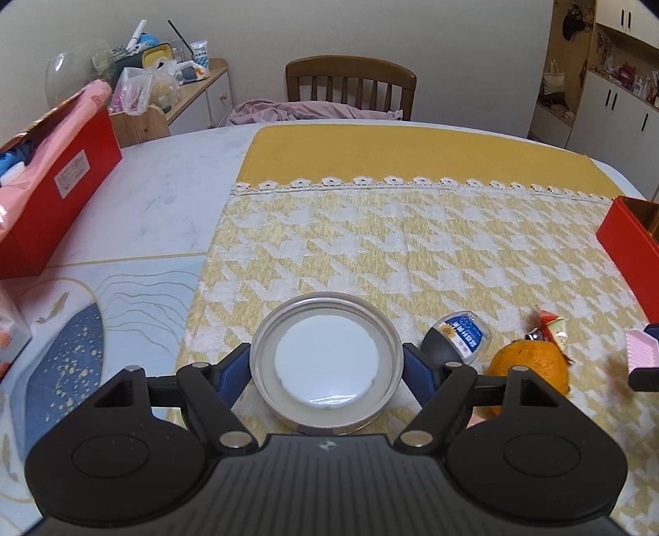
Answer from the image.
[request] If I'm looking through this camera, how far away is the point at 489,75?
[reply] 35.9 inches
[request] If I'm looking through this camera, how far away is the point at 174,175?
[reply] 14.4 inches
[request] If I'm looking through this camera, how far away is the point at 553,369?
[reply] 5.0 inches
